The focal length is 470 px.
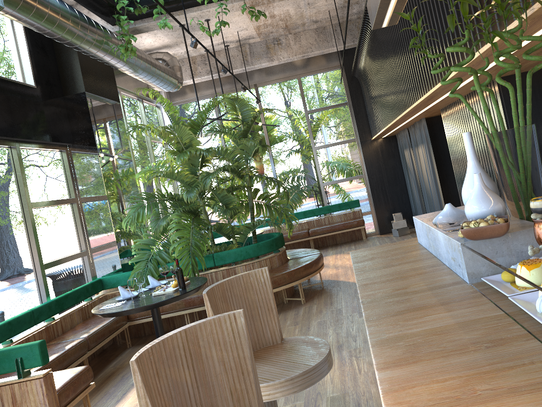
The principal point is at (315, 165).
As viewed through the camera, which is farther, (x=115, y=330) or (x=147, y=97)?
(x=147, y=97)

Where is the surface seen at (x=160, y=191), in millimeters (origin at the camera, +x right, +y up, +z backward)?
(-2212, -366, -6701)

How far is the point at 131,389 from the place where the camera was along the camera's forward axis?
14.1 feet

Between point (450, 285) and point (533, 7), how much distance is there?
1.20 m

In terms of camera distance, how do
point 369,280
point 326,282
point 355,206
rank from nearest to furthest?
point 369,280, point 326,282, point 355,206

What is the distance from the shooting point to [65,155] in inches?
242

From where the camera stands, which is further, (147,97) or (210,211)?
(210,211)

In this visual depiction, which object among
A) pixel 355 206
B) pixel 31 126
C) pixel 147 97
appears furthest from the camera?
pixel 355 206

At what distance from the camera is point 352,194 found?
1031cm

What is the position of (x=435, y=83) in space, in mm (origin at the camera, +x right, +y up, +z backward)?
(997, 687, -3923)

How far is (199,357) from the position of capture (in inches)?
66.6

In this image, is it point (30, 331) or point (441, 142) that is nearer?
point (30, 331)

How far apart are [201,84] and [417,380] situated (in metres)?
9.95

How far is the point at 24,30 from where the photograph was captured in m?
5.61

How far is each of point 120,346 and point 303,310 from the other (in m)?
2.31

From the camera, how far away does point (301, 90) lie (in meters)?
10.3

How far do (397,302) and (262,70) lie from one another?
9145mm

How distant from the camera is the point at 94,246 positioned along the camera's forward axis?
6182 mm

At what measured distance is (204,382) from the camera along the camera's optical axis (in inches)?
66.3

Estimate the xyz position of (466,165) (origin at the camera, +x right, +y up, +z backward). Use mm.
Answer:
(1716, 3, -5369)

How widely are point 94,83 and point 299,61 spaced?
15.7 feet

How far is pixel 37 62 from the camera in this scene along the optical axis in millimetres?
5777

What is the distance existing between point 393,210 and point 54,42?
690cm
